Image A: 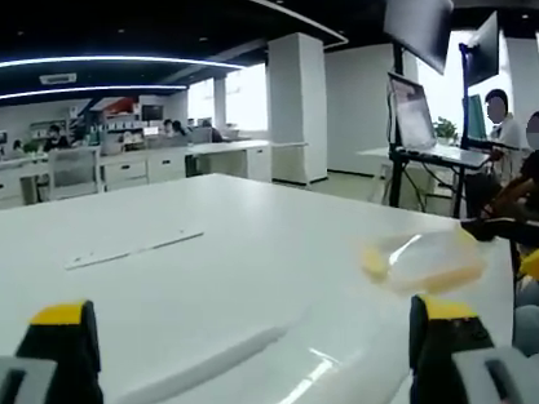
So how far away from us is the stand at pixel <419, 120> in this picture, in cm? 81.3 centimetres.
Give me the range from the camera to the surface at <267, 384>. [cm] 20.7 centimetres.
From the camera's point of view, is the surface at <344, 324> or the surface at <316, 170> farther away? The surface at <316, 170>.
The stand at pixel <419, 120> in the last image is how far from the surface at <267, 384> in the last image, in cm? 91.3 centimetres.
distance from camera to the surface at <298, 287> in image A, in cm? 36.9 centimetres.
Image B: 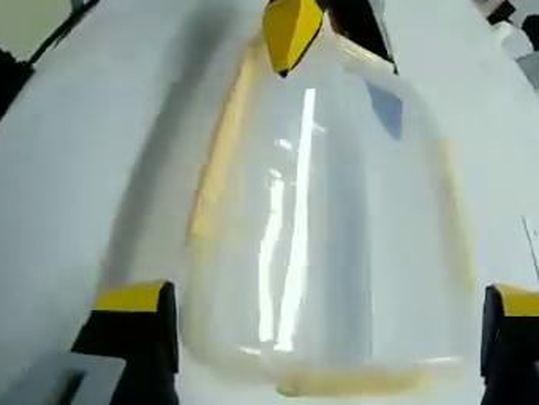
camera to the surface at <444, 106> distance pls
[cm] 40.9 centimetres.
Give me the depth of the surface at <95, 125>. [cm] 18.4 centimetres.
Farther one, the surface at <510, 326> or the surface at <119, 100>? The surface at <119, 100>.
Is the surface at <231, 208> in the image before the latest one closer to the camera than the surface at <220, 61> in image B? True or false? False.
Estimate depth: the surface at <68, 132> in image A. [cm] 439.2 centimetres.
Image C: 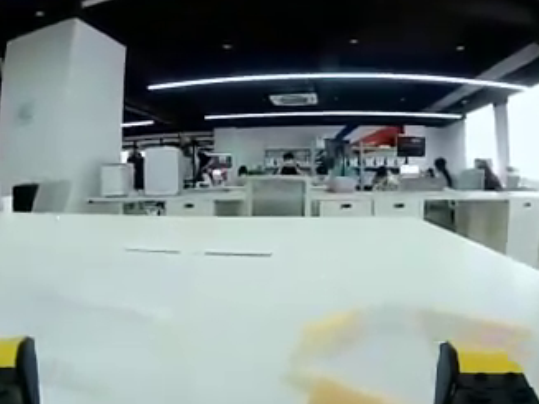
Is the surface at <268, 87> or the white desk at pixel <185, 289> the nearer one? The white desk at pixel <185, 289>.
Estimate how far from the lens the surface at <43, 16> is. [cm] 268.7 centimetres.
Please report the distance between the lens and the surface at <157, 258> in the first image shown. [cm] 44.5 centimetres.
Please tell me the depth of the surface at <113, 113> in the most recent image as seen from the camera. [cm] 356.9 centimetres.
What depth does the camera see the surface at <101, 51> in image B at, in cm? 20.6 centimetres.
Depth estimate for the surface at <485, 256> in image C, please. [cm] 55.4 centimetres.
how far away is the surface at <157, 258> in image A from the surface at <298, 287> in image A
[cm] 25.1 centimetres.
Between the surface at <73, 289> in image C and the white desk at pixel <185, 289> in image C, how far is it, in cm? 15.2 centimetres.
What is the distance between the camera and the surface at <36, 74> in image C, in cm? 283.4 centimetres.
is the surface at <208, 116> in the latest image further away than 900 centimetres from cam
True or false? False.
